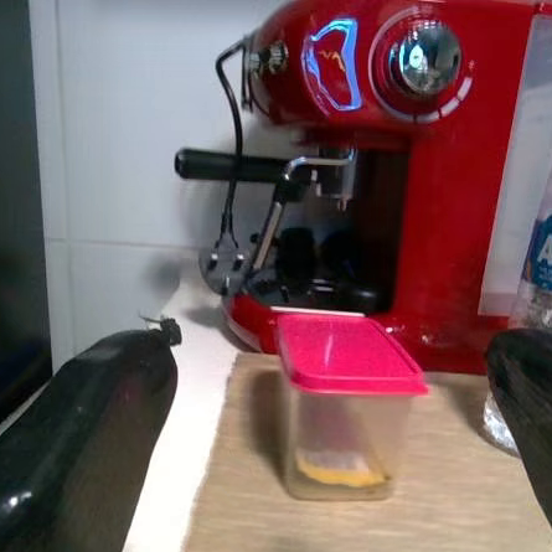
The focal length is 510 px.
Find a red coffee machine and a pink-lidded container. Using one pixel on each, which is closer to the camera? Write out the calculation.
Red coffee machine: at (428, 108), depth ≈ 32.7 cm
Pink-lidded container: at (354, 383), depth ≈ 21.7 cm
Comparison: 21.7 < 32.7
Closer: pink-lidded container
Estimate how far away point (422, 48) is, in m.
0.310
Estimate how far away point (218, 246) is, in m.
0.401
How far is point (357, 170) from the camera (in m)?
0.435
